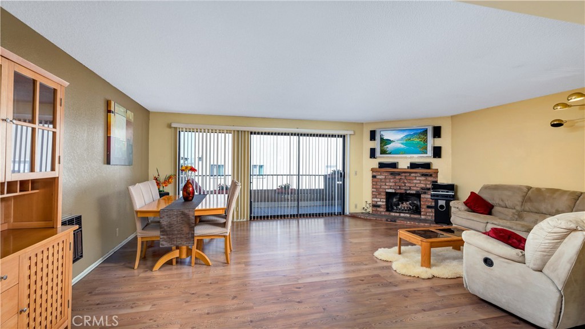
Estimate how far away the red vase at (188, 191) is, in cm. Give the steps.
Edges: (188, 179), (188, 201)
Actual size ≈ 32.5 cm
Apparent size = 201 − 179 = 22 px
Focal length ≈ 250 px
Distance from the camera = focal length × actual size / apparent size = 250 × 32.5 / 22 = 369.3 cm
